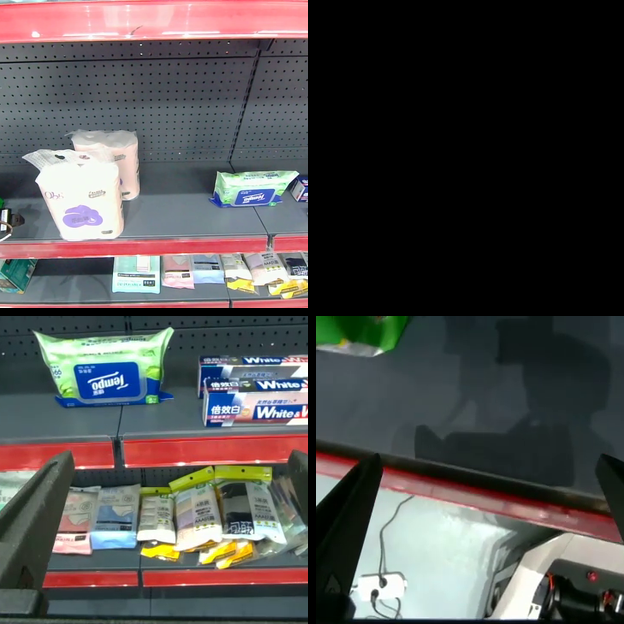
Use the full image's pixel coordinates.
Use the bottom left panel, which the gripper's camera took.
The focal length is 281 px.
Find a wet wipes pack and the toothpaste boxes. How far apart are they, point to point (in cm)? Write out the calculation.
Wet wipes pack: at (104, 367), depth ~ 40.2 cm
Toothpaste boxes: at (278, 388), depth ~ 35.9 cm
Gap in the image plane ~ 23.5 cm
Depth gap = 40.2 - 35.9 = 4.3 cm
Straight-line distance = sqrt(gap in the image plane**2 + depth gap**2) = sqrt(23.5**2 + 4.3**2) = 23.9 cm
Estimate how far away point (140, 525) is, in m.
0.727
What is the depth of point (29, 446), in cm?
39.1
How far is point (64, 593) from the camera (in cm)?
96.9
